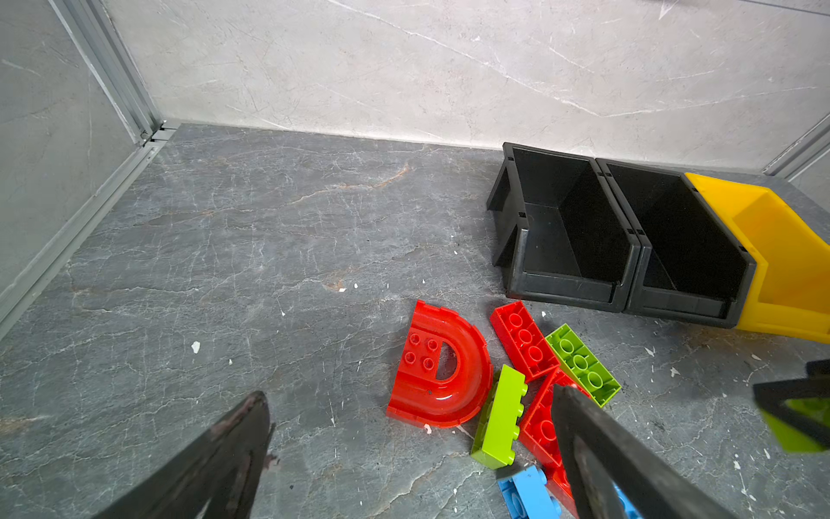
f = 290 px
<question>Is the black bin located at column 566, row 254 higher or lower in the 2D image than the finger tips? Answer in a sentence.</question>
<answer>The black bin located at column 566, row 254 is higher in the 2D image.</answer>
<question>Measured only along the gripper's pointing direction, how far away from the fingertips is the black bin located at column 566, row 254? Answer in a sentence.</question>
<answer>The black bin located at column 566, row 254 is 261 millimetres ahead.</answer>
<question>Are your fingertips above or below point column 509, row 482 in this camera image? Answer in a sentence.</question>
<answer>The fingertips appear above point column 509, row 482 in the camera image.</answer>
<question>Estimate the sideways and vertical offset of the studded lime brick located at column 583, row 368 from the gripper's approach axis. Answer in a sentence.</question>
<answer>You'd move 155 millimetres to the right and 122 millimetres down.</answer>
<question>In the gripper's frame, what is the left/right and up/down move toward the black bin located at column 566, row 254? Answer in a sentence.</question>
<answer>To line the gripper up with the black bin located at column 566, row 254 in its own frame, it should move 196 millimetres to the right and 86 millimetres down.</answer>
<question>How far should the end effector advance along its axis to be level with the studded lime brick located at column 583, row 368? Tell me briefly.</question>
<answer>125 millimetres from the fingertips.</answer>
